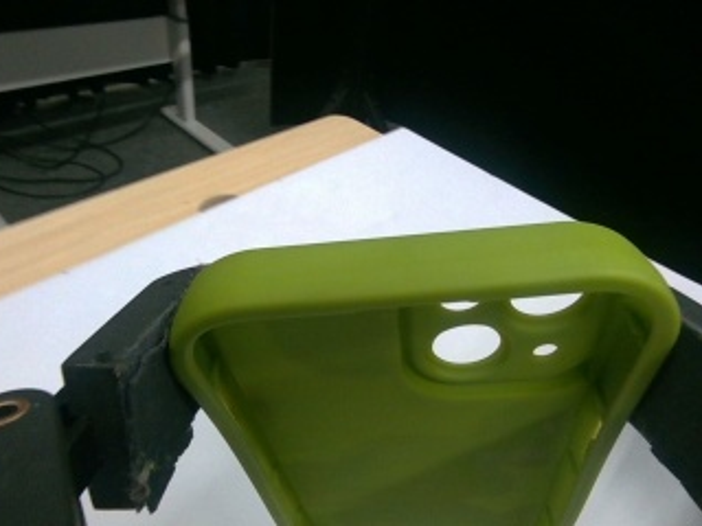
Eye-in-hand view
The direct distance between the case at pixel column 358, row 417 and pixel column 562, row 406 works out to 38 mm.
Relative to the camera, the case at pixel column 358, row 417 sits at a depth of 90 mm.
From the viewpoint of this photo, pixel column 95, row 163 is 1562 mm away.
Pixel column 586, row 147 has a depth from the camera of 949 mm.
